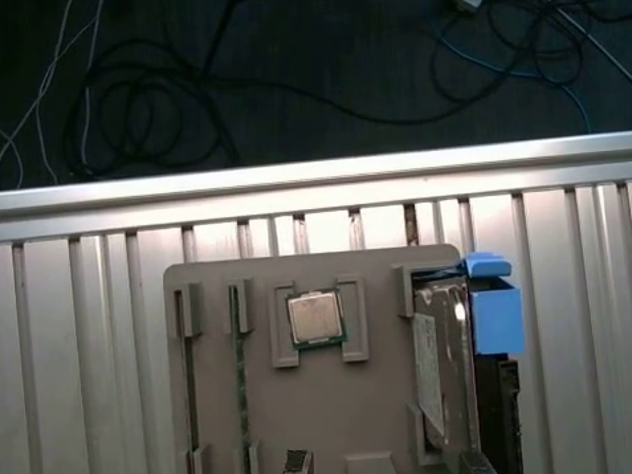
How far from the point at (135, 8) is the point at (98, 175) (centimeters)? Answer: 41.1
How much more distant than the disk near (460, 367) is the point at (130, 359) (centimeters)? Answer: 15.1
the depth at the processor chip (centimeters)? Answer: 35.0
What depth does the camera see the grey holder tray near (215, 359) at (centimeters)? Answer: 36.1
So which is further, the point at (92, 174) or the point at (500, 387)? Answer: point at (92, 174)
